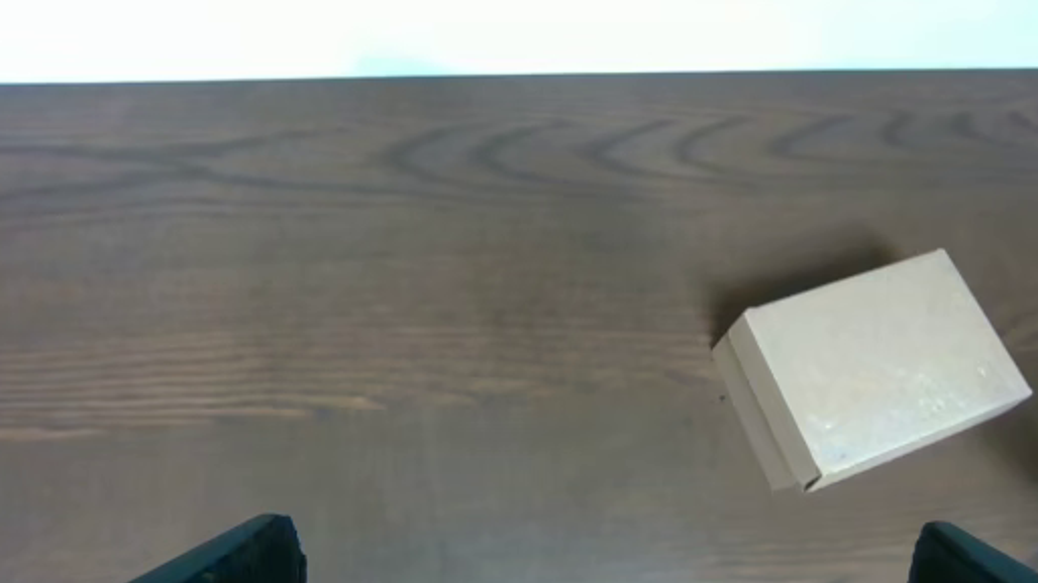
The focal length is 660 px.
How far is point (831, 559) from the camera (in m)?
0.552
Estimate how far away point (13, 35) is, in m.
0.586
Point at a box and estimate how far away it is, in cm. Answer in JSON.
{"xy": [867, 368], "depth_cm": 50.9}
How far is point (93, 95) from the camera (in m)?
0.642
